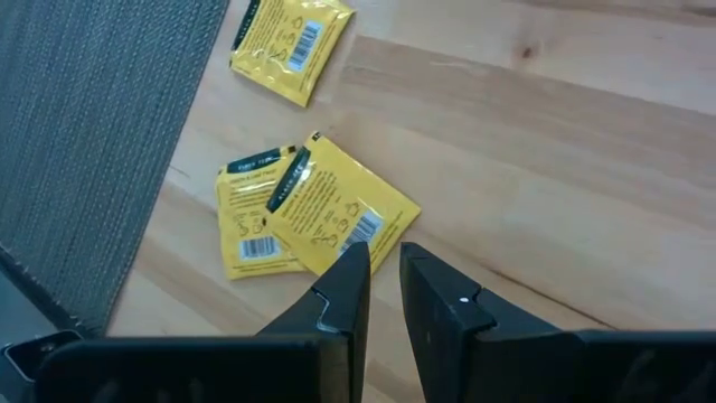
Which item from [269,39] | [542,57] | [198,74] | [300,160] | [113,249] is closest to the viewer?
[542,57]

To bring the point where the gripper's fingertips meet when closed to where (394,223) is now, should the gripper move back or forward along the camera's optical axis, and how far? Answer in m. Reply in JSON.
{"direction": "forward", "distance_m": 0.085}

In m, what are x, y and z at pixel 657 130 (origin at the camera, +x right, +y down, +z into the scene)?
(0.128, -0.030, 0.153)

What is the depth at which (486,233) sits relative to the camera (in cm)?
17.8

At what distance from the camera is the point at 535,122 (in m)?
0.172

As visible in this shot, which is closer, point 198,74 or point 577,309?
point 577,309

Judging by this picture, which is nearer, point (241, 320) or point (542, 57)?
point (542, 57)

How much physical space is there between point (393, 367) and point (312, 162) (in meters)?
0.119

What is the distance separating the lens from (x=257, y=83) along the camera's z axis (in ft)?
0.764

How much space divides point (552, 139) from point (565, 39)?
0.047 m

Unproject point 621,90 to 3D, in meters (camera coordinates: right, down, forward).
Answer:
(0.117, -0.048, 0.159)

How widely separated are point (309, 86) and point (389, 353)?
15.8 cm

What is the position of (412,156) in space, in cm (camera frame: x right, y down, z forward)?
(3.0, -2.4, 19.6)

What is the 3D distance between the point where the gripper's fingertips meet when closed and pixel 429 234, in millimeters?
85

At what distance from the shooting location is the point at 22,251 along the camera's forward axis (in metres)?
0.343

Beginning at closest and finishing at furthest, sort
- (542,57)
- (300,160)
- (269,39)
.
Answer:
(542,57) < (300,160) < (269,39)

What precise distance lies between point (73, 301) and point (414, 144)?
1.030 feet

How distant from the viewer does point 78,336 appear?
277mm

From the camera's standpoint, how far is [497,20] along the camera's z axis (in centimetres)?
18.2

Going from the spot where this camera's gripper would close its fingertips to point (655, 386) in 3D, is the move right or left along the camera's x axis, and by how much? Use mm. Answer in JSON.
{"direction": "right", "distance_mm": 19}

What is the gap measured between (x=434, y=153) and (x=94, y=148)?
0.289 metres

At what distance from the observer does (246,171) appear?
0.233m

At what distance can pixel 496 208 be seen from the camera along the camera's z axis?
177 millimetres

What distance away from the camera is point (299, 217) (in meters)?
0.213

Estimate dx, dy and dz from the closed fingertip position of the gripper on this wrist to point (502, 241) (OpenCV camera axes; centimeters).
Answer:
(6.0, 0.1, 6.6)

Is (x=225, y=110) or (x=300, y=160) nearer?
(x=300, y=160)

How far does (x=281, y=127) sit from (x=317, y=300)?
0.586 ft
